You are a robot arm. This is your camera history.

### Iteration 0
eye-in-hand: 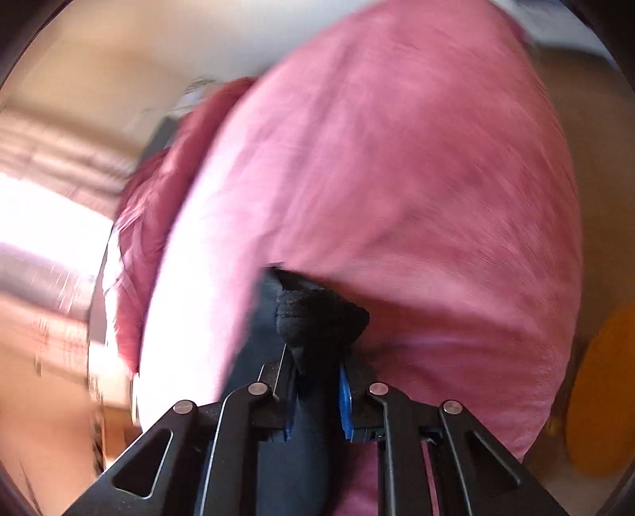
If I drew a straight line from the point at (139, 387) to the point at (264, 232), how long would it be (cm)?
Just about 110.3 centimeters.

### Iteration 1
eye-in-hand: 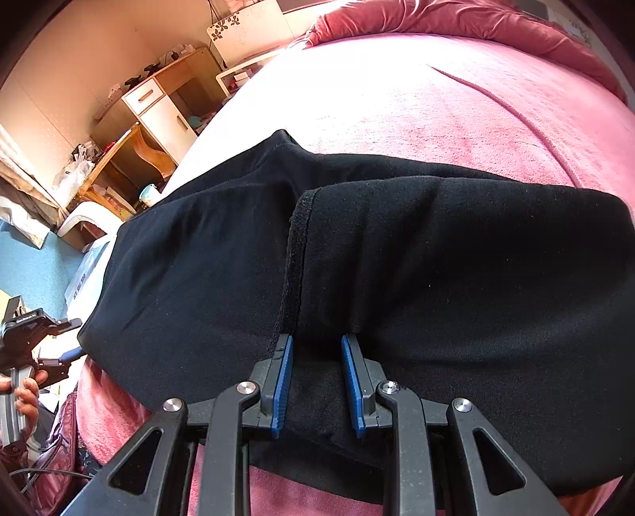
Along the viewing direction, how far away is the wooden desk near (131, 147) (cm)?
Roughly 87.8 centimeters from the viewpoint.
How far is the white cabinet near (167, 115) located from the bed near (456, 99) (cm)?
Roughly 147.9 centimeters in a straight line.
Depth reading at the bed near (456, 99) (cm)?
Depth: 18.2 centimeters.
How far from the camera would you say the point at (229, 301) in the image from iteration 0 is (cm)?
The camera is 29.1 centimeters from the point at (229, 301) in the image from iteration 0.

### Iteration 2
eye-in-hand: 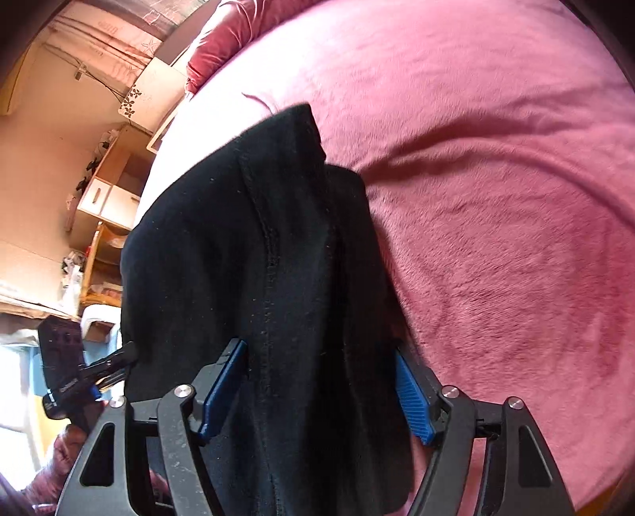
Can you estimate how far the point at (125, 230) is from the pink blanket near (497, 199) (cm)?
Close to 169.3 centimeters.
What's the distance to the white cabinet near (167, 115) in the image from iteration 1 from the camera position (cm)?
Looks like 98.0 centimeters.
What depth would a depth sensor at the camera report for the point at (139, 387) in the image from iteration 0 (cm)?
Roughly 84.0 centimeters.
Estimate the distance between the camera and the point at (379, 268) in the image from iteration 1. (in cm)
10.4 centimeters, roughly.
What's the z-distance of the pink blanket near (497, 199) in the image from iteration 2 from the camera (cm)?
8.0 centimeters or so.
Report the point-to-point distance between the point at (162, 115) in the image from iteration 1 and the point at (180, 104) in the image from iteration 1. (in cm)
72.2 centimeters or so.
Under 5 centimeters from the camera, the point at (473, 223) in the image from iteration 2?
No
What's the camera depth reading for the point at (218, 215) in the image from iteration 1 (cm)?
Roughly 18.0 centimeters.
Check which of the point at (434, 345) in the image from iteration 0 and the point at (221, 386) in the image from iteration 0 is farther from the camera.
The point at (221, 386) in the image from iteration 0 lies farther out.
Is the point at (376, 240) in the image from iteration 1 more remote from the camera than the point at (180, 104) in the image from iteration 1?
No
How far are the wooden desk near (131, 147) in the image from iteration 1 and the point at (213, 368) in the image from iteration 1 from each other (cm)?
About 138.8 centimeters, straight-line.
